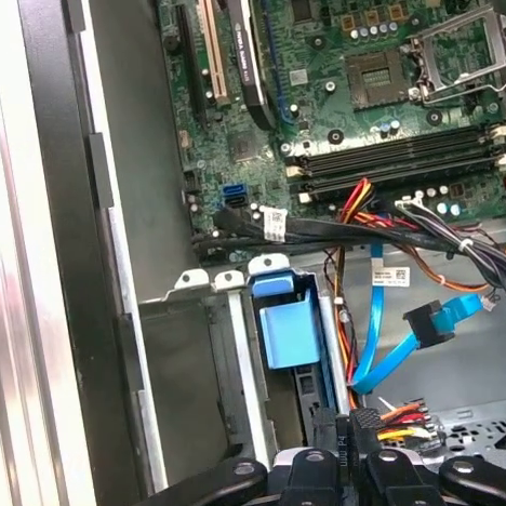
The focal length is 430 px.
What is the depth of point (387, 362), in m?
0.235
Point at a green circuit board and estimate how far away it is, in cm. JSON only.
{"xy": [310, 53], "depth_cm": 32.7}
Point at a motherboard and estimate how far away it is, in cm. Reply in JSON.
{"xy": [303, 97], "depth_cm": 32.6}
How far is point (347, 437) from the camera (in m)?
0.147
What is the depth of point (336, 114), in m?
0.324
